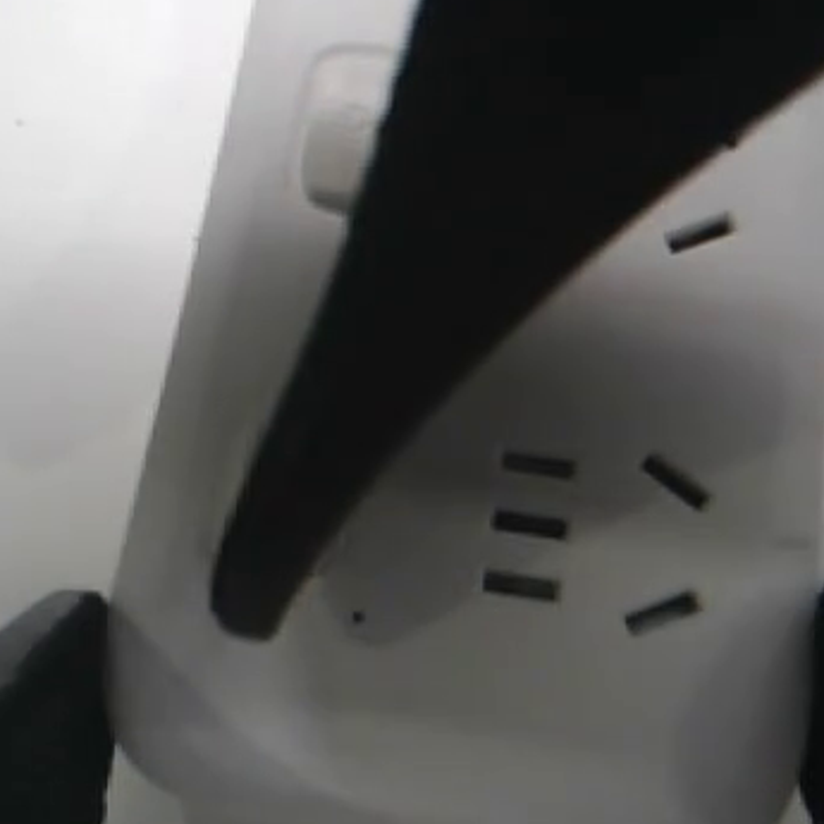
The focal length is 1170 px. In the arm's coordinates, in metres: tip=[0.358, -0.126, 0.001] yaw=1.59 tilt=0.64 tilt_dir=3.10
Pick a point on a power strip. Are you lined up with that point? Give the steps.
Power strip: pixel (643, 698)
Going straight down, the gripper lands at: (452, 723)
Gap right in the image ≈ 0.017 m
Gap up in the image ≈ 0.002 m
Image right, in the arm's axes = (cos(yaw), sin(yaw)) = (cos(1.59), sin(1.59)) = (-0.019, 1.000)
Image up, in the arm's axes = (-sin(yaw), cos(yaw)) = (-1.000, -0.019)
Move = gap right × image right + gap up × image up = 0.017 × (-0.019, 1.000) + 0.002 × (-1.000, -0.019) = (-0.002, 0.017) m
Goal = tip + move = (0.358, -0.126) + (-0.002, 0.017) = (0.356, -0.109) m
Length of the move = √((-0.002)² + 0.017²) = 0.017 m
Lined up (within 0.02 m)? 0.017 < 0.02, so yes
